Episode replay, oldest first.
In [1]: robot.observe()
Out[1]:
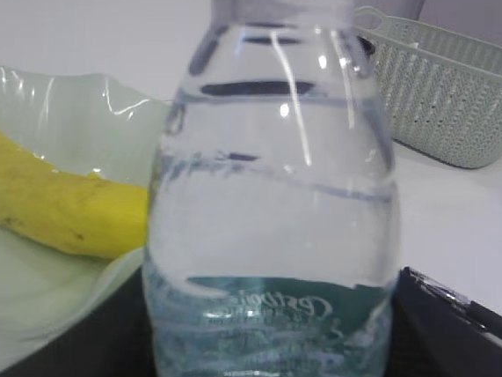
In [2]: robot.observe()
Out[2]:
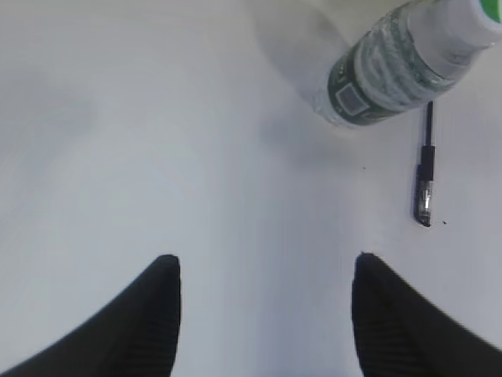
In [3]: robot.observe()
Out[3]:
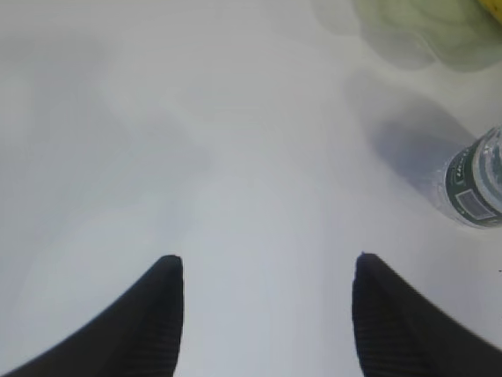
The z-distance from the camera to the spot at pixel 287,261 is thirty-four centimetres.
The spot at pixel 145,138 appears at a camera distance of thirty-seven centimetres.
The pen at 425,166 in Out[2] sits thirty-six centimetres from the camera.
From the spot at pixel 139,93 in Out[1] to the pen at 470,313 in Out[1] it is twenty-four centimetres.
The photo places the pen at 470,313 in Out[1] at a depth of twenty-four centimetres.
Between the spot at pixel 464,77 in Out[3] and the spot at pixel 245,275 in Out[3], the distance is twenty-three centimetres.
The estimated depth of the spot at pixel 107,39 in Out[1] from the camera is fifty-one centimetres.
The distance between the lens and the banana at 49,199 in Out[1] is twenty-one centimetres.
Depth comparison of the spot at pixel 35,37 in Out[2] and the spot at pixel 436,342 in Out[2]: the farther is the spot at pixel 35,37 in Out[2].
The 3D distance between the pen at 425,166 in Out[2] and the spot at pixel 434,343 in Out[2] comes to thirty-one centimetres.
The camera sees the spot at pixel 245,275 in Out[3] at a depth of thirty-four centimetres.
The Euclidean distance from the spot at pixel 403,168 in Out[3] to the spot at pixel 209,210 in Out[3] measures sixteen centimetres.
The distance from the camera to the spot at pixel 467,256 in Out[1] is twenty-eight centimetres.
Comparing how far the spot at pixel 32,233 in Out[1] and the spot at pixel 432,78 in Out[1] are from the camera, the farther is the spot at pixel 432,78 in Out[1].
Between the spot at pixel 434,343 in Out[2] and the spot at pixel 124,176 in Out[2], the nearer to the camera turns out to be the spot at pixel 434,343 in Out[2].
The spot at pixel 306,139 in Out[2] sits thirty-five centimetres from the camera.
